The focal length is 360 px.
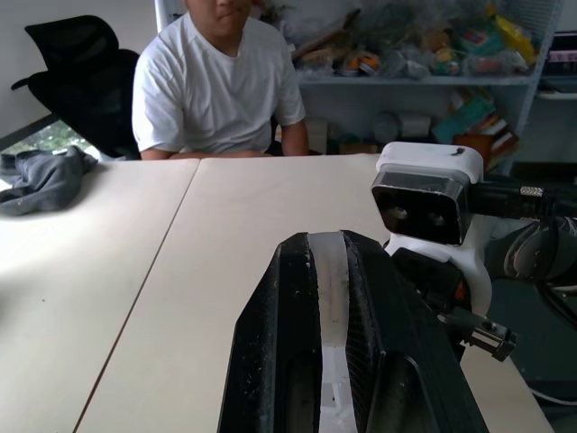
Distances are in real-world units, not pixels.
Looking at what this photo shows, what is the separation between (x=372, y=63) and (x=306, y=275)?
156.5 centimetres

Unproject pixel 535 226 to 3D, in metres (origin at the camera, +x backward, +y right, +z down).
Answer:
(-0.251, 0.178, 0.004)

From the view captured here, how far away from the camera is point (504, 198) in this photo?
0.152 meters

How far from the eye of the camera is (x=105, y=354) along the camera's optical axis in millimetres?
346

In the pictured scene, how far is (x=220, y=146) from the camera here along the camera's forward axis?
1.046 metres

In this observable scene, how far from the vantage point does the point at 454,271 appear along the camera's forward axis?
17.8 cm

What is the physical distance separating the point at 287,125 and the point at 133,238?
0.800 metres

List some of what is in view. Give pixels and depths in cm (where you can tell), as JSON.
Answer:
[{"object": "cluttered shelf", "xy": [424, 63], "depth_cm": 143.1}, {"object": "black chair", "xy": [86, 81]}]

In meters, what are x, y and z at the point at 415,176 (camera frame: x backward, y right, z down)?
(-0.162, 0.059, -0.021)

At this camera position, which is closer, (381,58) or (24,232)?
(24,232)

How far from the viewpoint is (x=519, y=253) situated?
0.847ft

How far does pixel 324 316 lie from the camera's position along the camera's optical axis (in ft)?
0.282

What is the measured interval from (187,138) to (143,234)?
1.799 feet

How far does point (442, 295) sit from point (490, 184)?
0.056 metres

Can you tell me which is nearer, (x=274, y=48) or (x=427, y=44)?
(x=274, y=48)

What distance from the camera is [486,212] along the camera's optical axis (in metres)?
0.158

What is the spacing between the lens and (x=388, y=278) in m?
0.075
